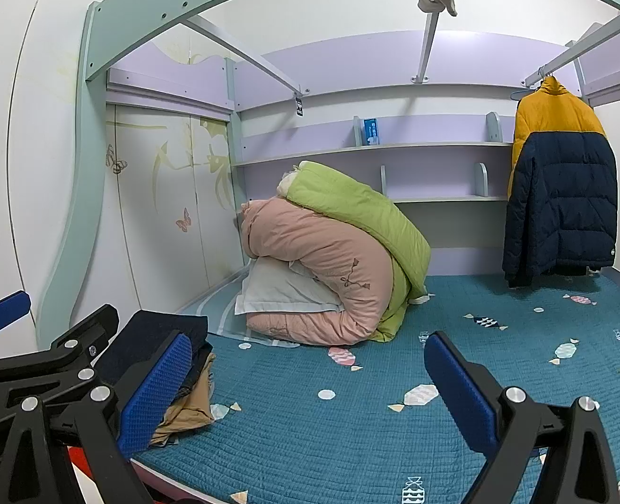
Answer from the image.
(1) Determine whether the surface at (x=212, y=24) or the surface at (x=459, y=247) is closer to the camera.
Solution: The surface at (x=212, y=24)
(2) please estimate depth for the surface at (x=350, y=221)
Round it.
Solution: 88 cm
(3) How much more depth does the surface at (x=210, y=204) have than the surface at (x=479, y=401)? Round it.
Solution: 115 cm
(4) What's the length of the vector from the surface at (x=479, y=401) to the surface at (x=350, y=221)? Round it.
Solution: 83 cm
